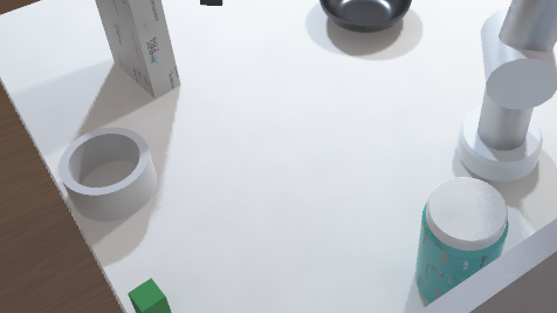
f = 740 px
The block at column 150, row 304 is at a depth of 74.0 cm.
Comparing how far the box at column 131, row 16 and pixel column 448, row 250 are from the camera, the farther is the box at column 131, row 16.
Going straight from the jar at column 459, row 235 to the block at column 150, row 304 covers 30.1 cm.
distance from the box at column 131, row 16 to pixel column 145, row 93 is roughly 13.4 cm
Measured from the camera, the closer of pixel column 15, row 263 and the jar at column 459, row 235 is the jar at column 459, row 235.
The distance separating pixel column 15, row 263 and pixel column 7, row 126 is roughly 40.1 cm.
